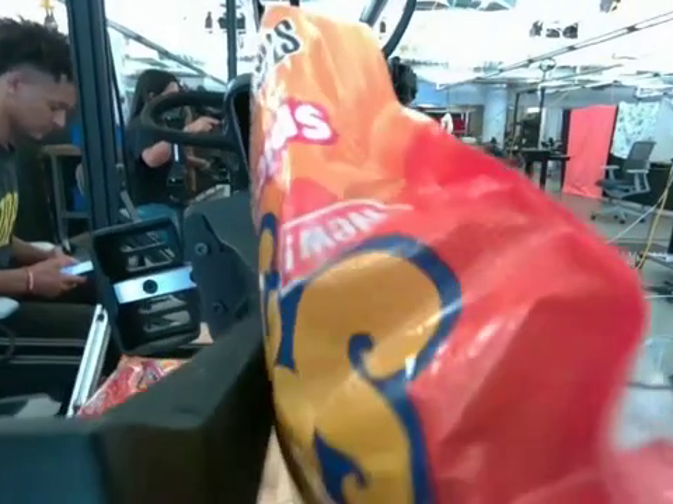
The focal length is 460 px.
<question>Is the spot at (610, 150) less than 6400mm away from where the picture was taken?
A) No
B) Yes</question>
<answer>B</answer>
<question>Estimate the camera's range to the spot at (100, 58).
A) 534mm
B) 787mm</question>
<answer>A</answer>
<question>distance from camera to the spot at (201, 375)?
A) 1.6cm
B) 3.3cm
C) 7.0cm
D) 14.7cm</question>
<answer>C</answer>
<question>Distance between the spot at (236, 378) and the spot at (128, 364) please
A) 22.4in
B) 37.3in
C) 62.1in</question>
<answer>A</answer>
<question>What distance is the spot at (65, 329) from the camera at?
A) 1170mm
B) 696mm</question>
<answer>B</answer>
